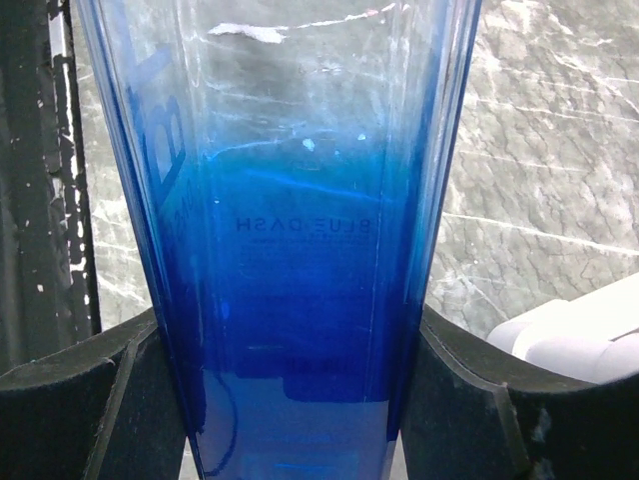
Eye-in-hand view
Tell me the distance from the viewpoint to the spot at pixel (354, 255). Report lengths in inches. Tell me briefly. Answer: Approximately 3.4 in.
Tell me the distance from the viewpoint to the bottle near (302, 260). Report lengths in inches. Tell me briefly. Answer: Approximately 3.4 in.
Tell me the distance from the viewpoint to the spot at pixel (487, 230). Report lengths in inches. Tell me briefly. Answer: Approximately 10.0 in.
